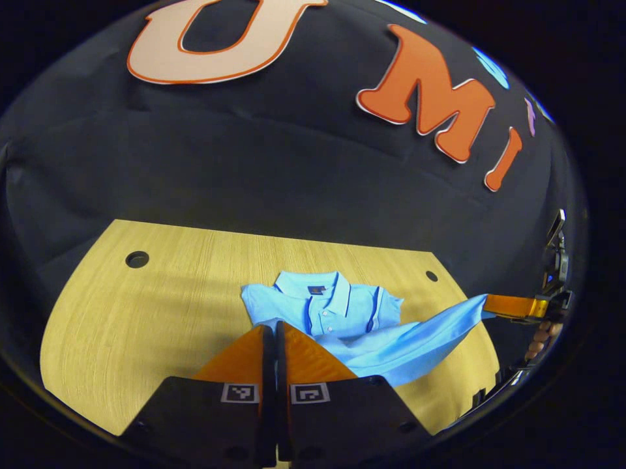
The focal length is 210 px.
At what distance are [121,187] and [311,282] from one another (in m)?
0.483

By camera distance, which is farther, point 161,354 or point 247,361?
point 161,354

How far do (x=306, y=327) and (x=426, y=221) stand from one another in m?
0.485

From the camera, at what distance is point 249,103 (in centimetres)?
26.4

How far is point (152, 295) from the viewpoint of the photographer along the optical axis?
0.907ft

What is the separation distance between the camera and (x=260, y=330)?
4.68 inches

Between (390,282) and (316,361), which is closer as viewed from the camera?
(316,361)

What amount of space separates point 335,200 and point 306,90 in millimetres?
266

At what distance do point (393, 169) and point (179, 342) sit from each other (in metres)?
0.546

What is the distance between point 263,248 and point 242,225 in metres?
0.081

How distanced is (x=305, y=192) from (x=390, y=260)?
365 millimetres

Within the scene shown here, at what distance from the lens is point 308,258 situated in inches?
19.92

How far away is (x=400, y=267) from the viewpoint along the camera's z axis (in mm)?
593

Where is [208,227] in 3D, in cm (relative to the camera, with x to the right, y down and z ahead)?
(-24.7, -2.2, 45.1)

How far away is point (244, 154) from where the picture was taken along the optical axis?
0.332 metres

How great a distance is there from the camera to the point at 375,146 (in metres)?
0.367

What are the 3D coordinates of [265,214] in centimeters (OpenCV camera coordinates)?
(-10.5, -5.0, 44.9)

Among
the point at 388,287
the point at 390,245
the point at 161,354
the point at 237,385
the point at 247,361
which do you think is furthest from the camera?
the point at 390,245

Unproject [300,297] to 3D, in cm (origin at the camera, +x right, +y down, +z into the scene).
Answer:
(-2.1, 14.0, 39.3)

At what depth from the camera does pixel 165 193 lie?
13.53 inches

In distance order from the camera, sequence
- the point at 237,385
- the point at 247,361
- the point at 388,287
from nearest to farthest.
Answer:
the point at 237,385 < the point at 247,361 < the point at 388,287

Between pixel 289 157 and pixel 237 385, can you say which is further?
pixel 289 157

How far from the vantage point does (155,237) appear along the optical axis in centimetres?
38.8
